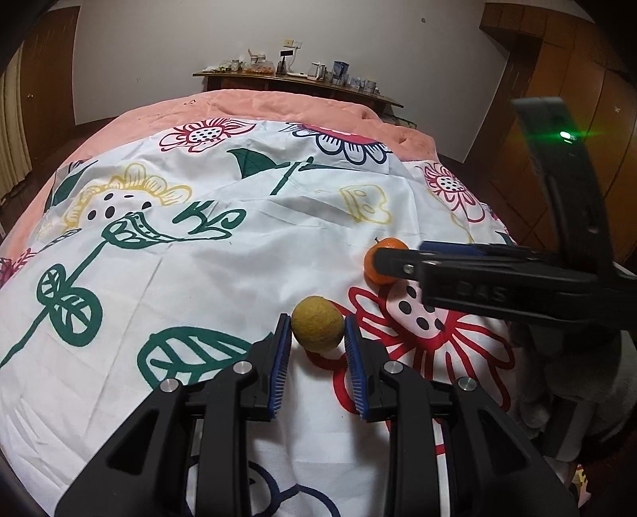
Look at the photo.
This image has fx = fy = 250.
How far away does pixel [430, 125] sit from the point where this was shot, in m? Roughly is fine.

2.52 m.

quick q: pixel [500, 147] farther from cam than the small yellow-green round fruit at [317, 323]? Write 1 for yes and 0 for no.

1

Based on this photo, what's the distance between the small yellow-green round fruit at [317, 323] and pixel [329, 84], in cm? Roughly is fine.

247 cm.

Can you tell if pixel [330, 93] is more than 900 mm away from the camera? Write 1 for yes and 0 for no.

1

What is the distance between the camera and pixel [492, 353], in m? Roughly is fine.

0.15 m.

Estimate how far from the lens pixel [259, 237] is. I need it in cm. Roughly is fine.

19 cm.

